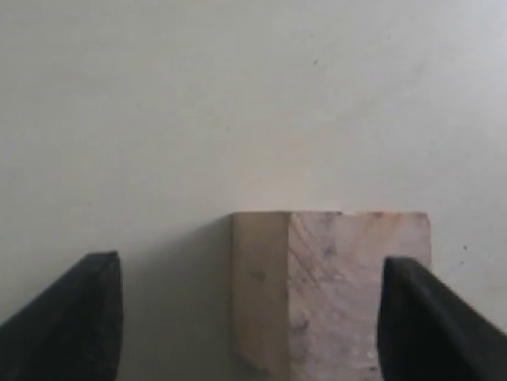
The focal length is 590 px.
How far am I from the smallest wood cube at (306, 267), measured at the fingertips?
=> The gap is 22 mm.
